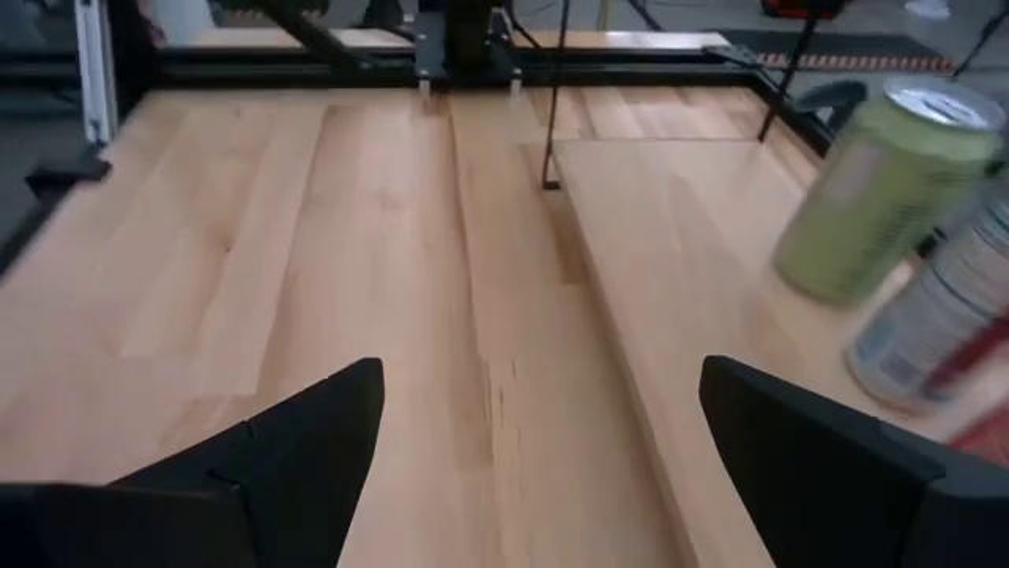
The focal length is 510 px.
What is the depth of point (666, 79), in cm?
64.5
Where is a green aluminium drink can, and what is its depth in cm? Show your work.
Pixel: (919, 141)
Opposite edges: (836, 142), (930, 228)
Span in the image = √((930 - 836)² + (228 - 142)²) = 127 px
Physical span ≈ 6.8 cm
Depth = focal length · physical span / span in the image = 510 · 6.8 / 127 = 27.3 cm
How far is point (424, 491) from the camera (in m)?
0.27
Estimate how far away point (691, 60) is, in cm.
67.7
